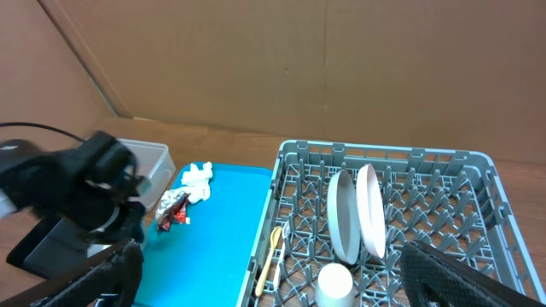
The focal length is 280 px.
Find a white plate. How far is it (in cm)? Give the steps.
Location: (350, 238)
Endpoints: (338, 172), (347, 263)
Size in the image = √((347 - 338)² + (263 - 172)²) = 91 px
Actual size ≈ 16.8 cm
Distance from the camera = focal length · actual size / size in the image = 280 · 16.8 / 91 = 51.7 cm
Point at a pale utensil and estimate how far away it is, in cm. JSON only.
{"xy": [275, 234], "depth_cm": 63.3}
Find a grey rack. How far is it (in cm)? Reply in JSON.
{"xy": [448, 210], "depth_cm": 63.5}
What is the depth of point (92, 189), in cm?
40.1
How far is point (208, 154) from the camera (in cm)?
89.9
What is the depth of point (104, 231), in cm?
43.4
